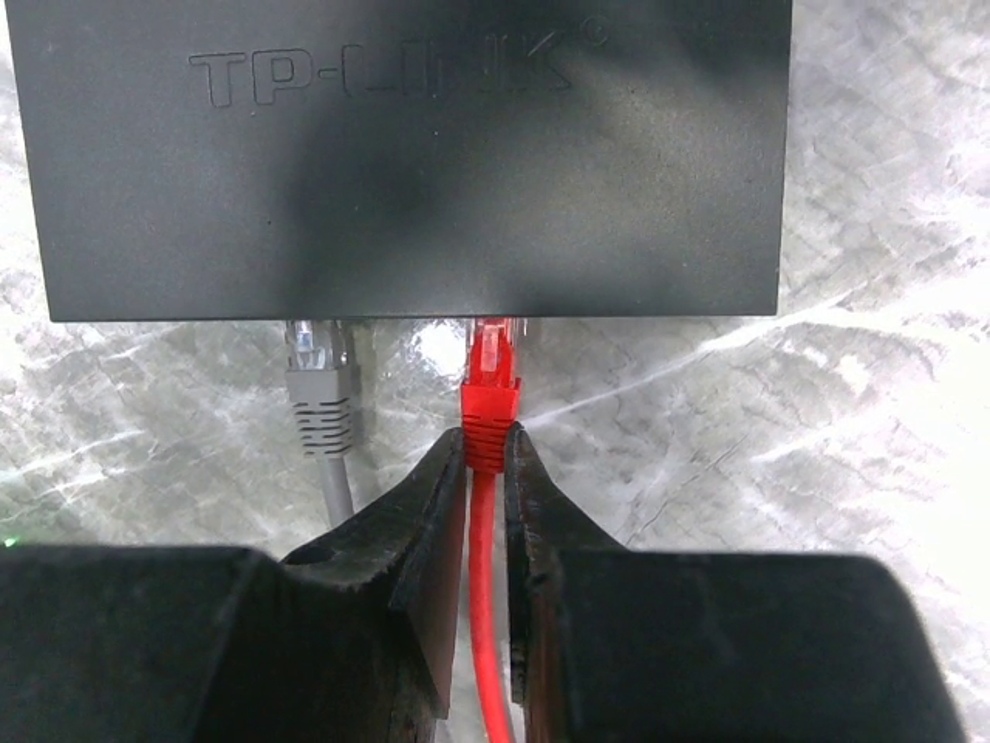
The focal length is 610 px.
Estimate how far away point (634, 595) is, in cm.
3.2
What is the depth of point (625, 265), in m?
0.120
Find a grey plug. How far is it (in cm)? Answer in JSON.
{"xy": [322, 395], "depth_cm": 14.7}
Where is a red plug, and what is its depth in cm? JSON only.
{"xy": [492, 395], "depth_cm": 14.3}
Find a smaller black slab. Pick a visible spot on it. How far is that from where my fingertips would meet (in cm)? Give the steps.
Where the fingertips would meet: at (485, 443), depth ≈ 14.9 cm
Smaller black slab: at (410, 157), depth ≈ 12.1 cm
Ahead = object depth - fingertip depth = 12.1 - 14.9 = -2.8 cm
Right of the fingertips ≈ -1.4 cm
Down from the fingertips ≈ -6.0 cm
Distance = √(ahead² + right² + down²) = √((-2.8)² + (-1.4)² + (-6.0)²) = 6.8 cm
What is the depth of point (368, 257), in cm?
12.5
